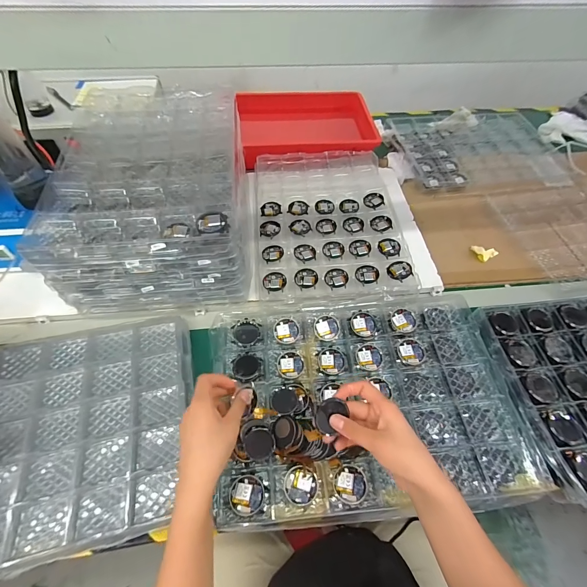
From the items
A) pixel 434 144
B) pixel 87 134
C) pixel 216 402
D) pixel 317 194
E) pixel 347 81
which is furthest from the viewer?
pixel 347 81

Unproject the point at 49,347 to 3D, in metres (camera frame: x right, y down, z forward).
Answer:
(-0.404, 0.090, 0.510)

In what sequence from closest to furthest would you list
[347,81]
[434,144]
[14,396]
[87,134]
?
[14,396] → [87,134] → [434,144] → [347,81]

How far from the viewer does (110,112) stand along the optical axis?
634 millimetres

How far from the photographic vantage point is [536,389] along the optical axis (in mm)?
483

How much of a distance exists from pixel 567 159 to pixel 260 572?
122.3 centimetres

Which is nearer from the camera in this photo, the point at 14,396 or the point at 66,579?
the point at 14,396

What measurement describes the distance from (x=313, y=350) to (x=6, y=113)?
3.080 feet

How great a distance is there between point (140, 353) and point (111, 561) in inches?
36.33

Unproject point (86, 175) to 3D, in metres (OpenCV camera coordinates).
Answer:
(-0.352, -0.201, 0.526)

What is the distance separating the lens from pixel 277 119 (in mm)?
1094

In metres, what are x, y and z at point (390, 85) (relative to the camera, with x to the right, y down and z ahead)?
(0.624, -1.333, 1.980)

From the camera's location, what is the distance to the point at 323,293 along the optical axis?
1.857 feet

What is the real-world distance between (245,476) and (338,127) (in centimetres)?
104.3

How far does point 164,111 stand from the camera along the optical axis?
647 millimetres

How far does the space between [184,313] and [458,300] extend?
495mm

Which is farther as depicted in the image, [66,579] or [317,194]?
[66,579]

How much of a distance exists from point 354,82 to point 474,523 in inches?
93.91

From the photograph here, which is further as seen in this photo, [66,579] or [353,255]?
[66,579]

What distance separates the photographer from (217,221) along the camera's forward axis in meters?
0.47

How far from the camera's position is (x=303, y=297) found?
56.0 cm

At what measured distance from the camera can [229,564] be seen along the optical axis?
503 millimetres

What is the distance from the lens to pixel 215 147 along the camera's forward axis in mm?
563
